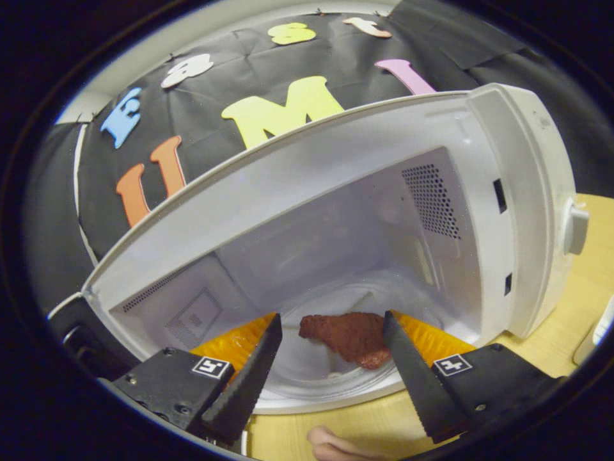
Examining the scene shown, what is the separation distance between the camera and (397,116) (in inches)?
3.05

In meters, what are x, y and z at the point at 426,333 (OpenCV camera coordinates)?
(0.071, 0.071, 0.093)

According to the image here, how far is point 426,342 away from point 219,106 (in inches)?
31.04

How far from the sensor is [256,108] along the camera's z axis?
0.51m

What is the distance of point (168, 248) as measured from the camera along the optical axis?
86 millimetres

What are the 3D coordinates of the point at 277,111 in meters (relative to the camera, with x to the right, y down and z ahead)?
(-0.096, -0.405, 0.513)

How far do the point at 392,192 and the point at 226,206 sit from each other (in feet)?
0.58

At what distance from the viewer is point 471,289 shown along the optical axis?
12.0cm

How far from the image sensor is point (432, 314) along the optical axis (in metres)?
0.18

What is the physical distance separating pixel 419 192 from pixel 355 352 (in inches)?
7.36

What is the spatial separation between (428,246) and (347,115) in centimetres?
15.7

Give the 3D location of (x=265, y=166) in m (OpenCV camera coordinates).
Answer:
(-0.018, -0.031, 0.082)

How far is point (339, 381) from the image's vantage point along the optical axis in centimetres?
15.1

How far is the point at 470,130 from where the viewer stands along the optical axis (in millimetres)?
78

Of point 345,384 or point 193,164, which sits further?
point 193,164

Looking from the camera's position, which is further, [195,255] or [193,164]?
[193,164]

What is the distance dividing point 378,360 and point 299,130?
0.22 m

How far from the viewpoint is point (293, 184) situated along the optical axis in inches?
3.33

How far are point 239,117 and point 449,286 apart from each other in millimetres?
678

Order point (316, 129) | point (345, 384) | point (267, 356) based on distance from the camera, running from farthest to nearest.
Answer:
point (345, 384), point (267, 356), point (316, 129)

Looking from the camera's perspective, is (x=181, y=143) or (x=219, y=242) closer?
(x=219, y=242)

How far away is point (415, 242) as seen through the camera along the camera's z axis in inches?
7.88

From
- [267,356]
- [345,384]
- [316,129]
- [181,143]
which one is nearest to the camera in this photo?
[316,129]
